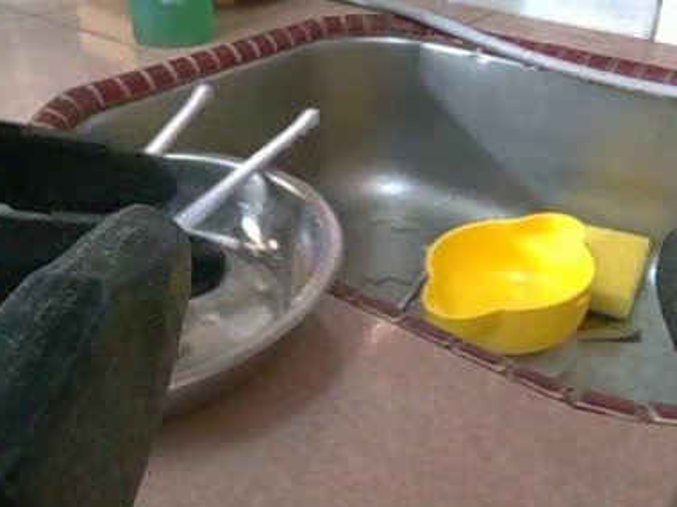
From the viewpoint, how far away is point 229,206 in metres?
0.273

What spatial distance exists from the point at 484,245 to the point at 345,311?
0.263 metres

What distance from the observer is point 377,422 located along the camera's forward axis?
0.212 m

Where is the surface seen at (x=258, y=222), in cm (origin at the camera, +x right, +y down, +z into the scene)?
(-3.0, -1.2, 27.3)

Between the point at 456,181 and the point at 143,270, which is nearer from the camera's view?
the point at 143,270

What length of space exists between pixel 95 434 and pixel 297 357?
16.5 cm

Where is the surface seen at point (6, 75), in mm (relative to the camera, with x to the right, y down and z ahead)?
(-217, -117, 471)

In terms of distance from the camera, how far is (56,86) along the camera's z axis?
0.454 meters

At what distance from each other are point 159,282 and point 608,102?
469 millimetres

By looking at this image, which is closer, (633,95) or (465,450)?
(465,450)

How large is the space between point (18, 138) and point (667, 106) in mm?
408

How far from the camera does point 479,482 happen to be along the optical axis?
19.3 centimetres

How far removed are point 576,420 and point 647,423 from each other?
0.021 m

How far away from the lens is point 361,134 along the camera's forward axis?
2.016 feet

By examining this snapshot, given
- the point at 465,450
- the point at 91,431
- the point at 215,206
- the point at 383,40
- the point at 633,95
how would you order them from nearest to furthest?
the point at 91,431, the point at 465,450, the point at 215,206, the point at 633,95, the point at 383,40

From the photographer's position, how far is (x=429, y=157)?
23.94 inches

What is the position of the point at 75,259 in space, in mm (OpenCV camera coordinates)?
(-29, 1, 81)

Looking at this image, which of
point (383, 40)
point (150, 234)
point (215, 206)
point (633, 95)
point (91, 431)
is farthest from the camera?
point (383, 40)

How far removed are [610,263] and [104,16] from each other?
450 mm

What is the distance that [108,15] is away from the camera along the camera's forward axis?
595 millimetres

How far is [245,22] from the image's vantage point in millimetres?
575

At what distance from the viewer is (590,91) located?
1.632ft

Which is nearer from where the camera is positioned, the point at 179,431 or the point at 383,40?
the point at 179,431
